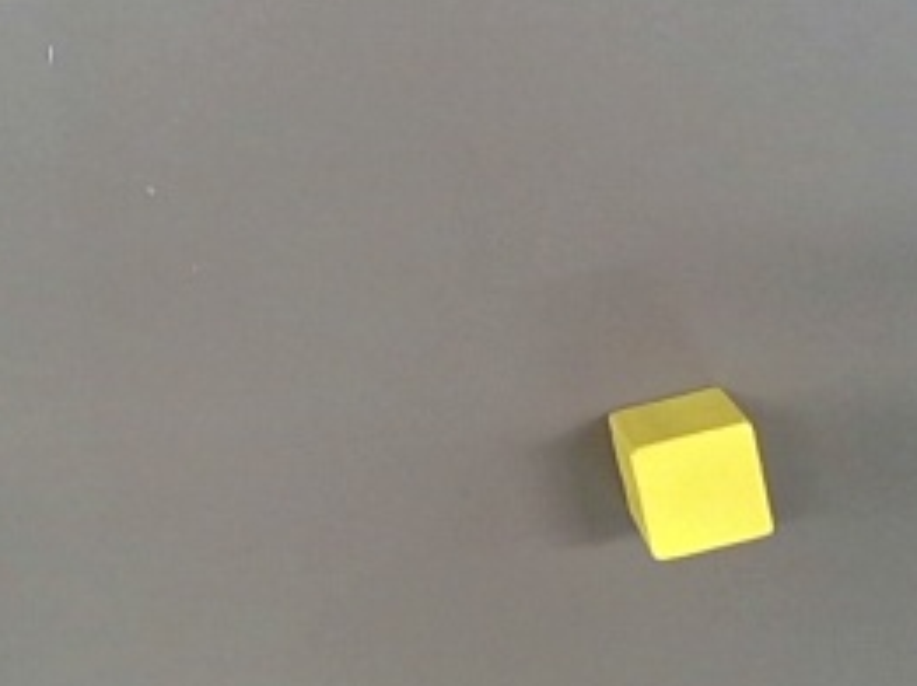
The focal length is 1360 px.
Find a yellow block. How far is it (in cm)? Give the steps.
Pixel: (691, 474)
Endpoints: (673, 396), (709, 546)
Size in pixels = sqrt((709 - 673)^2 + (546 - 396)^2) = 154 px
True size: about 6.2 cm
Depth = focal length * true size / size in pixels = 1360 * 6.2 / 154 = 54.8 cm
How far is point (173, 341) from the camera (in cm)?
57.3
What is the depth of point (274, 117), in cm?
55.3
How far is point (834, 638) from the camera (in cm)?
59.9
